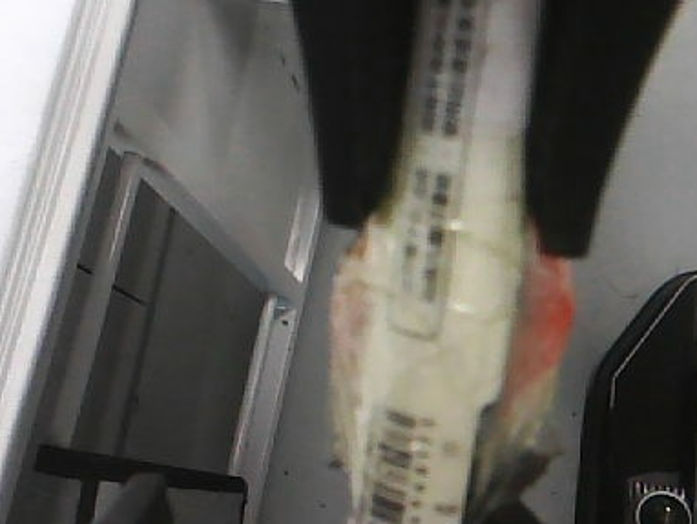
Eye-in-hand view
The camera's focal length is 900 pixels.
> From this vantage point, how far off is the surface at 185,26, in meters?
It's 0.445 m away.
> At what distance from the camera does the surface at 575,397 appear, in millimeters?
Around 1039 mm.
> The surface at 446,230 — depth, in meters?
Maybe 0.091 m.
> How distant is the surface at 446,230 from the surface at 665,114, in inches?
Straight line: 43.4 in.
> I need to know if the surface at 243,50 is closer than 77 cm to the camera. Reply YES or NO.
YES
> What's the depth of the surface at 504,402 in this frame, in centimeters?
Estimated at 9.8 cm.
